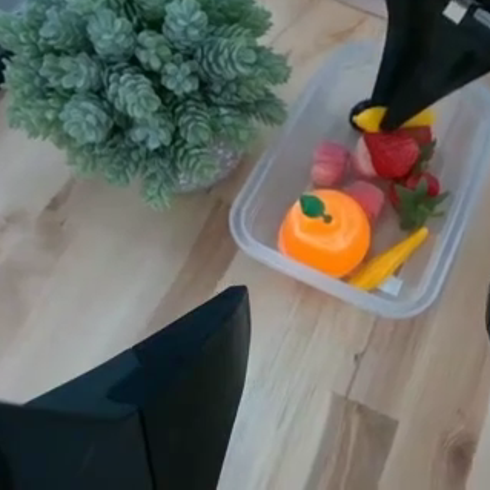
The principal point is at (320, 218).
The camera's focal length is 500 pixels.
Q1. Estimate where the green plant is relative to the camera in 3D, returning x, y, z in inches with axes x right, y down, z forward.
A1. (-3.4, -2.8, 9.4)

